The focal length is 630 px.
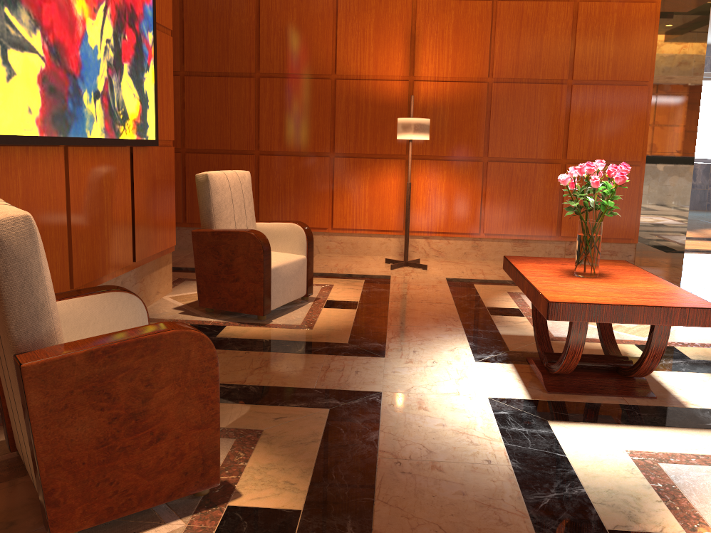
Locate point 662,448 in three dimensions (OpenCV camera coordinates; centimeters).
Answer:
(123, 73, 255)

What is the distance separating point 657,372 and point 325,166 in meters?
4.09

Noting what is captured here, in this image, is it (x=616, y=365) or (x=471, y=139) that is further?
(x=471, y=139)

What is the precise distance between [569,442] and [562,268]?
1146 millimetres

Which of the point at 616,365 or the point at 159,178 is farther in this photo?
the point at 159,178

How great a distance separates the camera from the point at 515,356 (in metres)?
3.63

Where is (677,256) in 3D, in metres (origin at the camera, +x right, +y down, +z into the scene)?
(3.37, -0.11, 6.59)

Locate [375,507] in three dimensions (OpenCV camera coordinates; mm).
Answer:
(66, 784, 2089)

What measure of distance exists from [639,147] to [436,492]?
5.32 meters

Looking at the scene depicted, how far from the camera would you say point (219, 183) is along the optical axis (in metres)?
4.34

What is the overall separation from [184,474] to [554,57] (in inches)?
223

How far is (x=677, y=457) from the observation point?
2.48 meters

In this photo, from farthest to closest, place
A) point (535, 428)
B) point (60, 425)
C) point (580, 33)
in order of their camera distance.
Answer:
point (580, 33) > point (535, 428) > point (60, 425)

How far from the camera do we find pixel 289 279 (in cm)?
442

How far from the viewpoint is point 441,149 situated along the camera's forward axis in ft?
21.4

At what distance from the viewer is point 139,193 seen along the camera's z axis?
4.15m

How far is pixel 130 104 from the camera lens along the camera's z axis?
12.4ft

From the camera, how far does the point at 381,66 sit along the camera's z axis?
6407mm

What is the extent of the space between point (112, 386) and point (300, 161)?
503 cm

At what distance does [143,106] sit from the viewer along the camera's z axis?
3.99 metres

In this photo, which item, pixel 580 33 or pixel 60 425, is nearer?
pixel 60 425

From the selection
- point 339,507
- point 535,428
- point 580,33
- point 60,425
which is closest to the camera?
point 60,425

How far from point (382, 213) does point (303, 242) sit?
2.17 metres
